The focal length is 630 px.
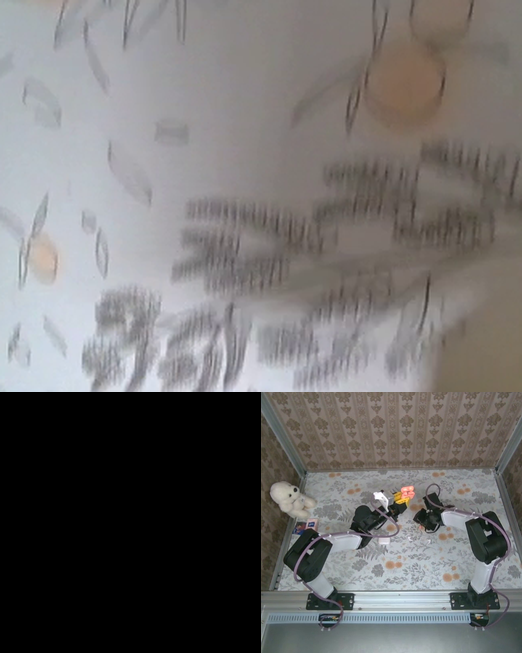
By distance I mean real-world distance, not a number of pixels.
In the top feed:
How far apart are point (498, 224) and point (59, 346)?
0.335 feet

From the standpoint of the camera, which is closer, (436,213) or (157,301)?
(436,213)

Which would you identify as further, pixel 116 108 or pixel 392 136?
pixel 116 108

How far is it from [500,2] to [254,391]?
3.07 inches

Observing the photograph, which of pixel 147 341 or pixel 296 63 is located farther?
pixel 147 341

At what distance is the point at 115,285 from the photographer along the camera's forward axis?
0.128 m

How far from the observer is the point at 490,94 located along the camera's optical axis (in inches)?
3.17

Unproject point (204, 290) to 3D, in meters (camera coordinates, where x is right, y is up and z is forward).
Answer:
(-0.010, -0.017, 0.116)

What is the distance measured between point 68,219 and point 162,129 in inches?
1.33

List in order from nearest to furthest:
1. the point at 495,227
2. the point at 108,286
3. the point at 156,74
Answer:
the point at 495,227, the point at 156,74, the point at 108,286

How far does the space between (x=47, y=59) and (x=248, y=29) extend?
4.6 cm

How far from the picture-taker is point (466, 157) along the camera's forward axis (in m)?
0.084

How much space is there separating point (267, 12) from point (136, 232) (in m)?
0.050

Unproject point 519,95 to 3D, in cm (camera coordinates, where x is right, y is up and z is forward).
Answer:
(3.3, 1.3, 7.9)

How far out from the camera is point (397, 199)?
9.1 centimetres

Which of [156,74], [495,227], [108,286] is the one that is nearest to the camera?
[495,227]

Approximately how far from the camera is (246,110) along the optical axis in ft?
0.332

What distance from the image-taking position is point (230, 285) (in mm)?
112

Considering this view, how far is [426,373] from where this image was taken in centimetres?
9.6

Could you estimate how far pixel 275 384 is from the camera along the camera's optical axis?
112 millimetres

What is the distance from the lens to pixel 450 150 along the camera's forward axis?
0.280ft

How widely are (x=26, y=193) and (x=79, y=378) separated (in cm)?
4.3

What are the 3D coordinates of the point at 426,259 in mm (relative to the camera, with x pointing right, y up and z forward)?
(24, -9, 91)
